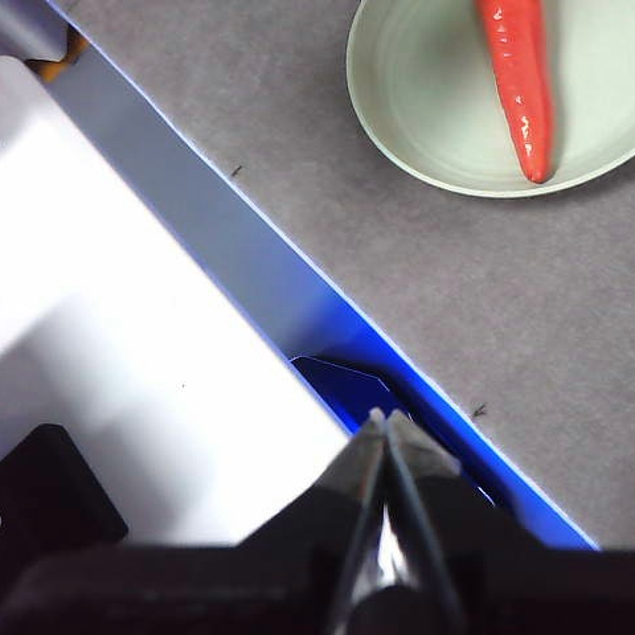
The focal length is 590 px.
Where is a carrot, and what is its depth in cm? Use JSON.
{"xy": [513, 23], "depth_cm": 32.8}
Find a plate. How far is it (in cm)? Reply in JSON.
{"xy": [629, 58], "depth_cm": 33.6}
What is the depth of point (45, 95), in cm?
45.0
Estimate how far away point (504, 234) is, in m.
0.333
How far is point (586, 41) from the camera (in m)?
0.347
